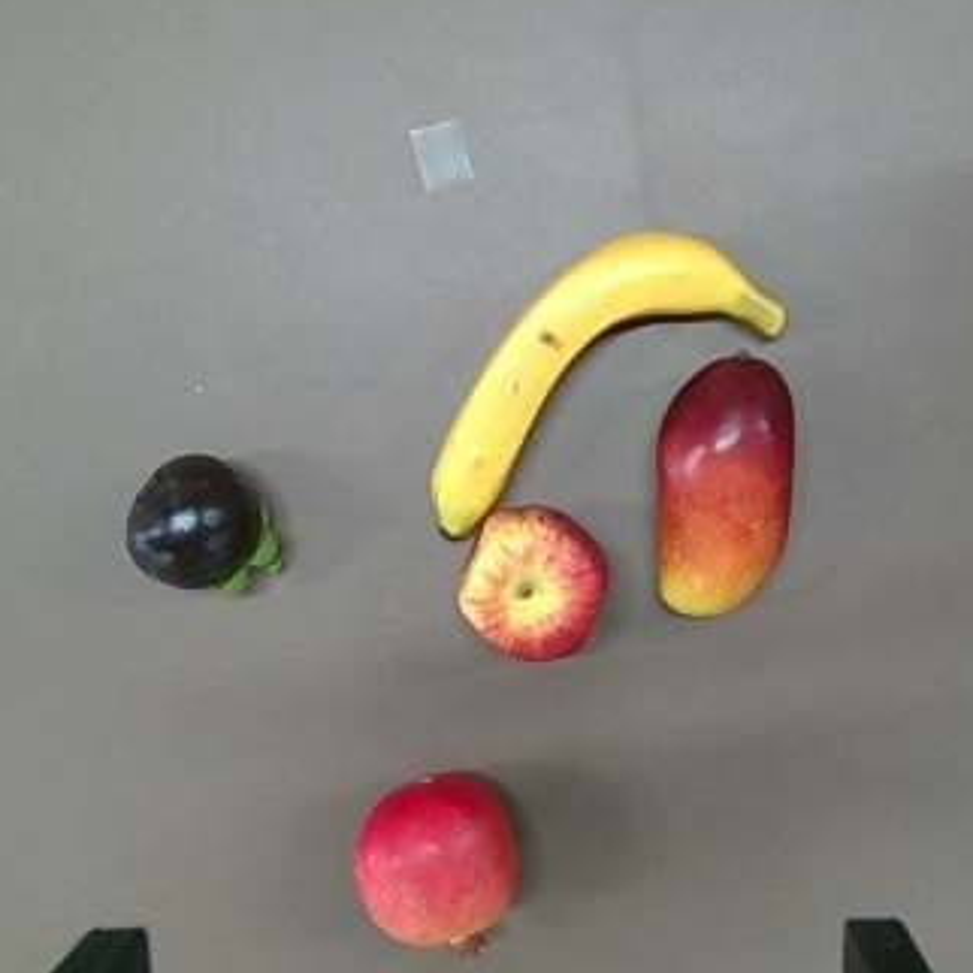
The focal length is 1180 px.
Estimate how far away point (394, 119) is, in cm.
55.1
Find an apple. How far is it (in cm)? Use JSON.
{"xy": [533, 581], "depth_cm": 52.5}
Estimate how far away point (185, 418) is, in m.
0.571
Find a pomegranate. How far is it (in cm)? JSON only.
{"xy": [433, 841], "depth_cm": 53.9}
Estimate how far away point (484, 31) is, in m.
0.546
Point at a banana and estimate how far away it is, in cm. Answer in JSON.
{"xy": [654, 273], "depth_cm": 52.9}
